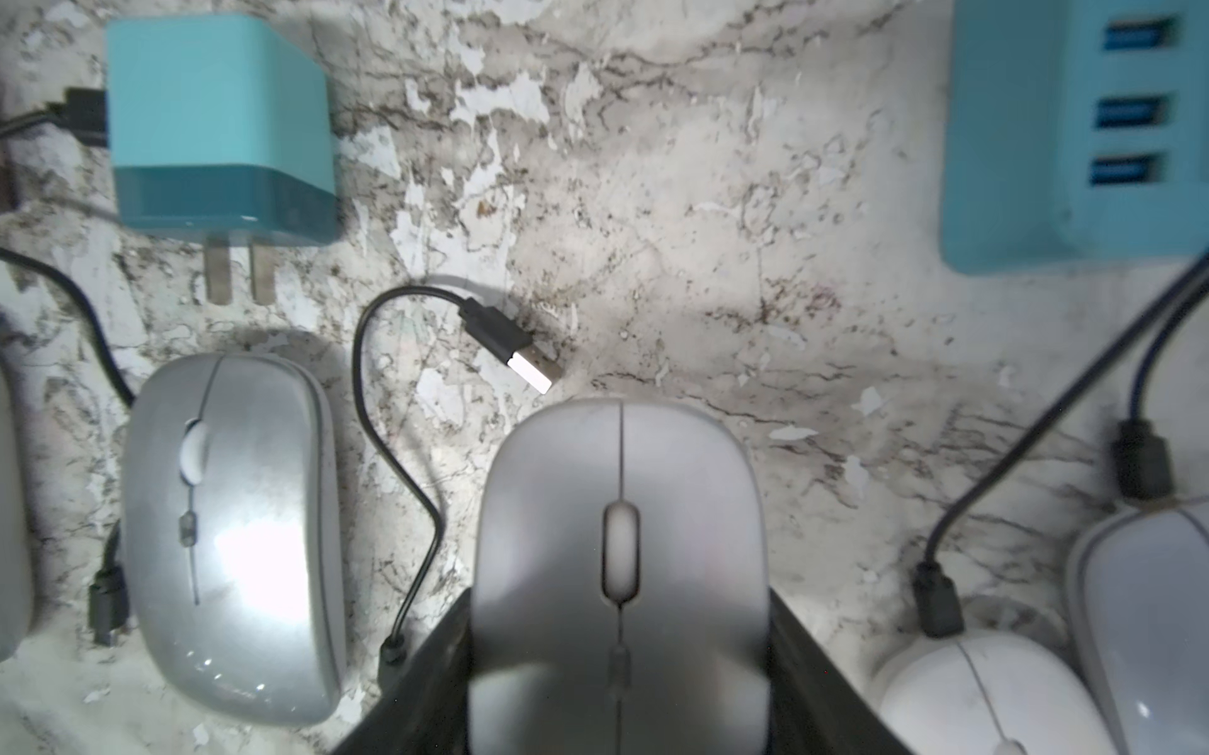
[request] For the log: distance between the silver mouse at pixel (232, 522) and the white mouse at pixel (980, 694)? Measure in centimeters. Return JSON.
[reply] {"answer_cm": 20}
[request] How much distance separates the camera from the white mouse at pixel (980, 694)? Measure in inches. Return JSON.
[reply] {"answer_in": 4}
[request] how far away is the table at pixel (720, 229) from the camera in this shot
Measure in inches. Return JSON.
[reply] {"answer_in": 5}
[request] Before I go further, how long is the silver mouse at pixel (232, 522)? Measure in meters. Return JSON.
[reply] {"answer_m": 0.10}
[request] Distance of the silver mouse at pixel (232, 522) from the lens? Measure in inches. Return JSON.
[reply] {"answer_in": 4}
